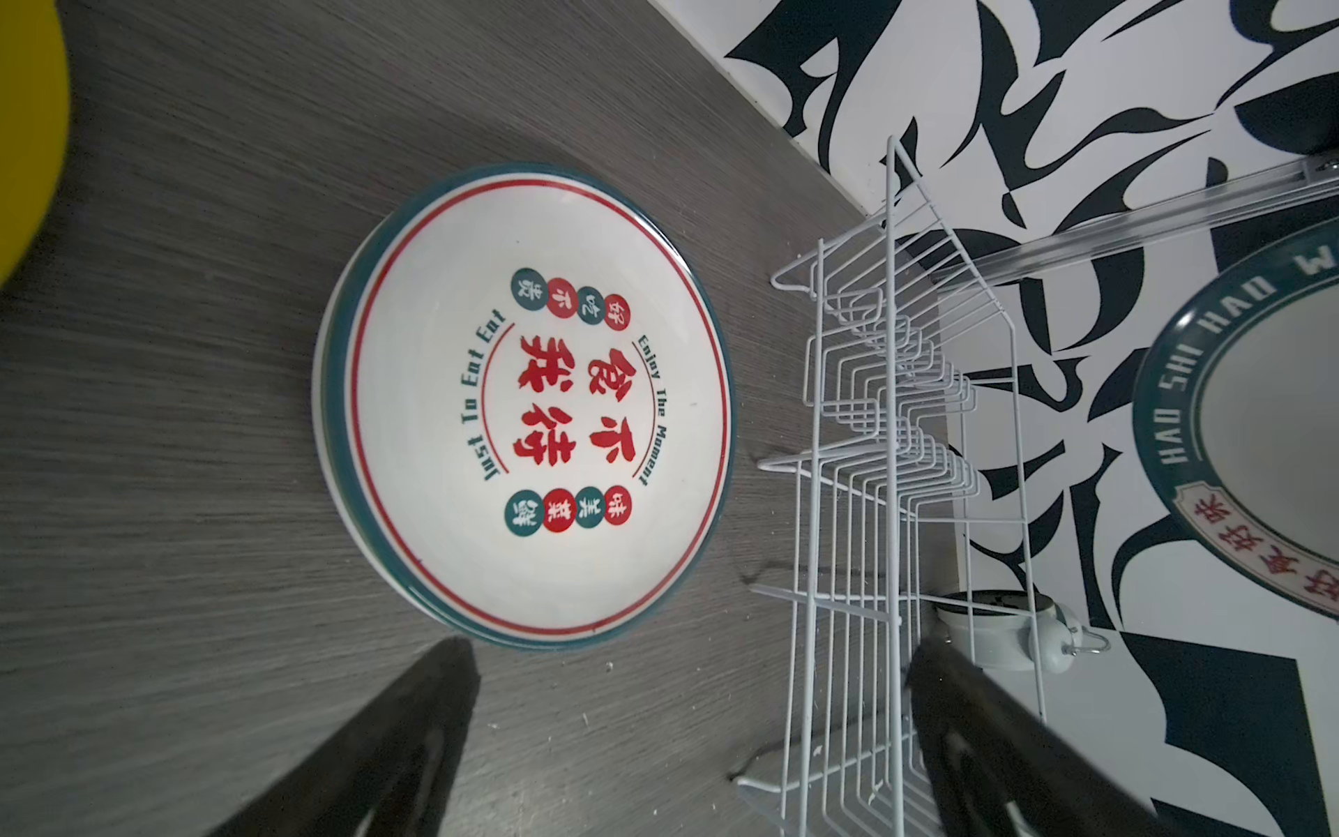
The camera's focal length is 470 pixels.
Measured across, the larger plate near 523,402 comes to 20 cm.
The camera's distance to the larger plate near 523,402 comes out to 22 cm.
